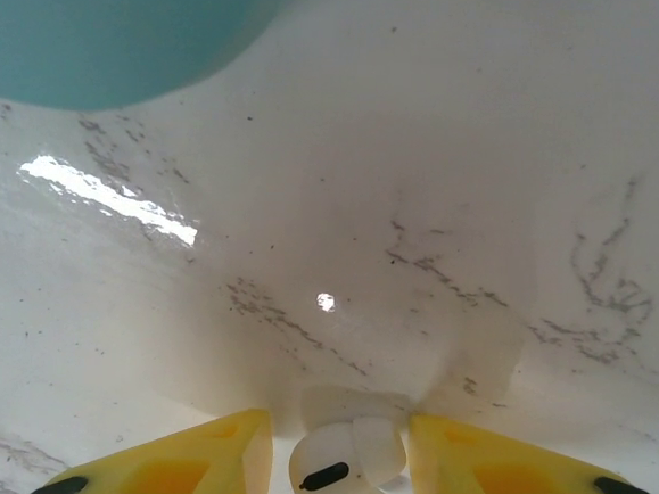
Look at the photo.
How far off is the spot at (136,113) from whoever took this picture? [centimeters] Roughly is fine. The depth is 6cm.
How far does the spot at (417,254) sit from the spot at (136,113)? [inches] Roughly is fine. They're about 2in apart.
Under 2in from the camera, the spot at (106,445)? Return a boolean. false
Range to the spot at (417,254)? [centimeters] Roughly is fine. Around 7cm.
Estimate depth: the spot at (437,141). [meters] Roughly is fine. That's 0.06m.
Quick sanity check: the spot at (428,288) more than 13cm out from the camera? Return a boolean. false
